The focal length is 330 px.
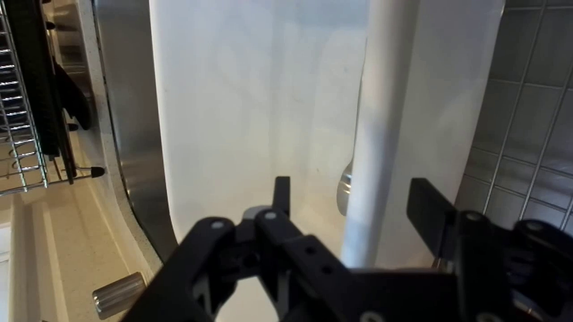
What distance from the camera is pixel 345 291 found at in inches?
3.04

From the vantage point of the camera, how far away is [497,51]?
0.254 metres

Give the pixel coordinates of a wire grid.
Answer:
(537, 134)

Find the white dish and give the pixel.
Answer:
(250,112)

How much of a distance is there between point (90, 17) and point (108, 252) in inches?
17.53

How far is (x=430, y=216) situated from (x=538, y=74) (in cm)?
17.8

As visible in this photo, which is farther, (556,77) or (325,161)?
(325,161)

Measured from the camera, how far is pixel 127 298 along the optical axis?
460mm

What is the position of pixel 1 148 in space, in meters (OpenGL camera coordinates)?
(-0.461, 0.022, -0.528)

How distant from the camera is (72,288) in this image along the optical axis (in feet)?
1.887

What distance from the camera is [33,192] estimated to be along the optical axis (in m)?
0.894

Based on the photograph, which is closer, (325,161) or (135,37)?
(325,161)

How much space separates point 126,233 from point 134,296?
0.126 m

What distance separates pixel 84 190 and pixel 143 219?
48.0cm

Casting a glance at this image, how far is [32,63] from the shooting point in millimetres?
491

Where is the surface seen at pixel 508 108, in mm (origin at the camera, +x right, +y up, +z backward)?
(174, 42, -260)

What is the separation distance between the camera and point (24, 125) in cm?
52.1

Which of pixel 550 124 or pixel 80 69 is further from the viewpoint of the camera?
pixel 80 69

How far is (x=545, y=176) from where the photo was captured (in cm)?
25.0
